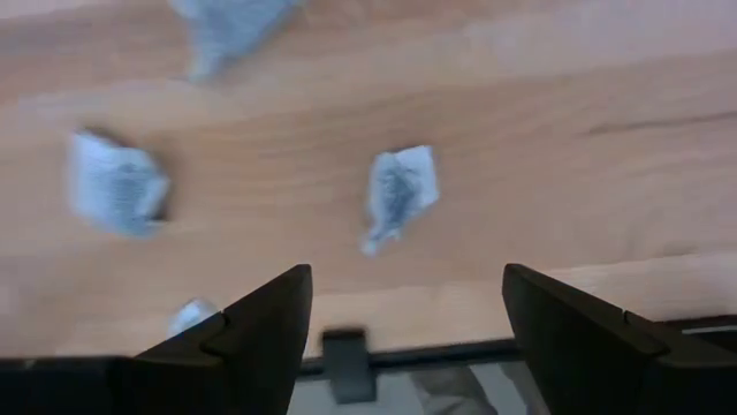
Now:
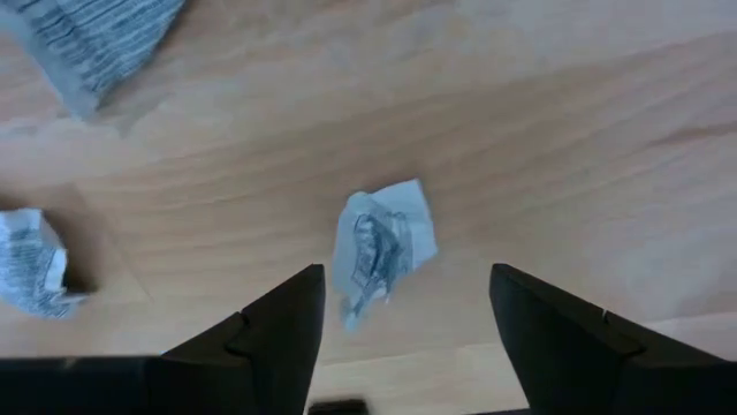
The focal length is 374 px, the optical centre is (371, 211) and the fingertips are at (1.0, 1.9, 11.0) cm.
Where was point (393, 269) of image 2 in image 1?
[407, 208]
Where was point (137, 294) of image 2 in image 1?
[205, 223]
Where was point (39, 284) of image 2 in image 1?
[132, 208]
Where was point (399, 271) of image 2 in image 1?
[411, 211]
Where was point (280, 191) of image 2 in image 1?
[330, 148]
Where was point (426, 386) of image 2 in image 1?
[417, 318]
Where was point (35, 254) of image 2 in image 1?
[133, 184]
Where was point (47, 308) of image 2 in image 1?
[134, 228]
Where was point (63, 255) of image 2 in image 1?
[155, 187]
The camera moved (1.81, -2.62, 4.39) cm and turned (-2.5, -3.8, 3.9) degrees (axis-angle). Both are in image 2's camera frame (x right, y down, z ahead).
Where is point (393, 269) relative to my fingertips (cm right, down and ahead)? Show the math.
Same point in image 1: (407, 208)
Lens distortion: small
Corrected for the turn = (407, 208) rotated by (2.5, 3.8, -3.9) degrees = (431, 188)
Disparity in y = 188 - 269 = -81 px
Pixels from centre = 188 - 211 = -23 px
Depth = (focal length · move down - pixels from centre · move ahead) / disparity = (374 · (-2.62) - (-23) · 4.39) / (-81) = (-979.88 - (-100.97)) / (-81) = -878.91 / (-81) = 10.9 cm
Right of the camera = (x - centre x) · depth / focal length = (393 - 371) · 10.9 / 374 = 0.6 cm
Down from the camera = (y - centre y) · depth / focal length = (269 - 211) · 10.9 / 374 = 1.7 cm
Offset = (right, down, depth) - fingertips = (0.6, 1.7, 10.9) - (1.0, 1.9, 11.0) = (-0.4, -0.2, -0.1) cm
Between the fingers? yes
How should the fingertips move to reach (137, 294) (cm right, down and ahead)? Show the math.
Same point in image 1: (205, 223)
Lens distortion: small
Corrected for the turn = (205, 223) rotated by (2.5, 3.8, -3.9) degrees = (235, 217)
Disparity in x = 235 - 137 = 98 px
Pixels from centre = 235 - 371 = -136 px
Depth = (focal length · move right - pixels from centre · move ahead) / disparity = (374 · 1.81 - (-136) · 4.39) / 98 = (676.94 - (-597.04)) / 98 = 1273.98 / 98 = 13.0 cm
Right of the camera = (x - centre x) · depth / focal length = (137 - 371) · 13.0 / 374 = -8.1 cm
Down from the camera = (y - centre y) · depth / focal length = (294 - 211) · 13.0 / 374 = 2.9 cm
Offset = (right, down, depth) - fingertips = (-8.1, 2.9, 13.0) - (1.0, 1.9, 11.0) = (-9.1, 1.0, 2.0) cm
Between the fingers? no
